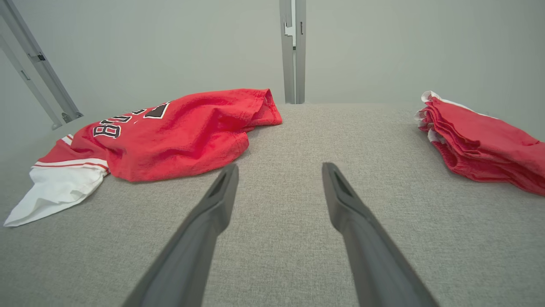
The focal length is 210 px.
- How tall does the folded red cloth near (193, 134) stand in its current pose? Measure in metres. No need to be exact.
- It's 0.06 m tall.
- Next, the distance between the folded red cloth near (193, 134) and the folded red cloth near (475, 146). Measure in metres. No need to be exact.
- Looks like 0.36 m.
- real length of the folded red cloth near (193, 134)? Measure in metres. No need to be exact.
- Roughly 0.35 m.
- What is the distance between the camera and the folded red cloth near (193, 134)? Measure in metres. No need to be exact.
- Looks like 0.31 m.
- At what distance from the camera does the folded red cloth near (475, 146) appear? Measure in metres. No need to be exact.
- 0.23 m.
